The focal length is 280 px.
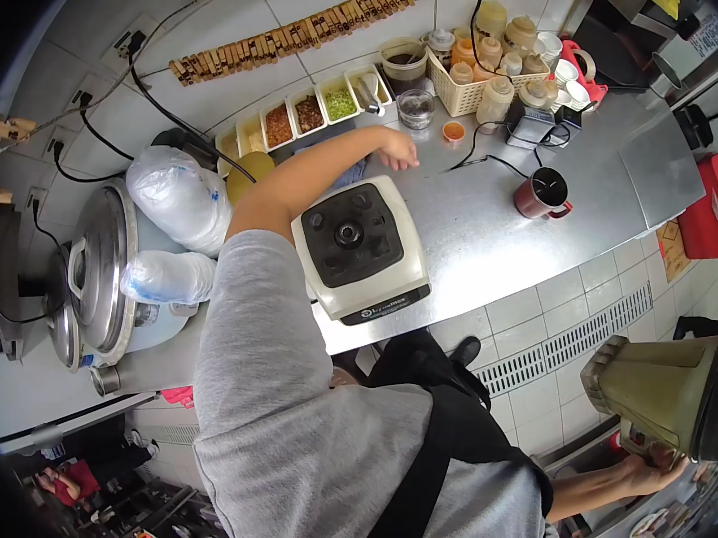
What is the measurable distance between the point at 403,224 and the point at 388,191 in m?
0.06

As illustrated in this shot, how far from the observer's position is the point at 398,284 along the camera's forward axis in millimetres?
403

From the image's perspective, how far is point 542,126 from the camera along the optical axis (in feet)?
1.33

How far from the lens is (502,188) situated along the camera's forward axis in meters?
0.53

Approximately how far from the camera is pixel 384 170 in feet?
1.90

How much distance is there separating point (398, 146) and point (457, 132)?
0.699 ft

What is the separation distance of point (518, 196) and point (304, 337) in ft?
1.75

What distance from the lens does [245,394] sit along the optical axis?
0.14 m

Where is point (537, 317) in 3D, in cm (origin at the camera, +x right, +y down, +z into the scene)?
(91.5, 25.3, 119.2)

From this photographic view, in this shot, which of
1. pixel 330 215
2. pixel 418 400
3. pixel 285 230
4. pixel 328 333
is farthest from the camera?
pixel 328 333

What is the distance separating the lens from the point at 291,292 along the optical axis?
0.732 ft

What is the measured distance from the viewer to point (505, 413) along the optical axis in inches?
46.81

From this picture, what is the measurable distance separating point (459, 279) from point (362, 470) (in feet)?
1.51

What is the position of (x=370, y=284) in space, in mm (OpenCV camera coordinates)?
(17, 23, 414)

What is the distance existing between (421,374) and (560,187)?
45.5cm

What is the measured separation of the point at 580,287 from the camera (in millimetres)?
1118

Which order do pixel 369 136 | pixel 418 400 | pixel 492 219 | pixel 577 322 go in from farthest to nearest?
pixel 577 322 > pixel 492 219 > pixel 369 136 > pixel 418 400

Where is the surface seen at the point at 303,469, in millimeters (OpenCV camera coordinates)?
(-33, 110, 120)

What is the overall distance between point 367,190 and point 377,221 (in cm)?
5.2

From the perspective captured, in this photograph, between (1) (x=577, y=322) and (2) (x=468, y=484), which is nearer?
(2) (x=468, y=484)

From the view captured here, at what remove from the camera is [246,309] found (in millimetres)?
180

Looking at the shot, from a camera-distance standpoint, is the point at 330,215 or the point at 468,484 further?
the point at 330,215

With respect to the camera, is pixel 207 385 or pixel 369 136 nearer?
pixel 207 385
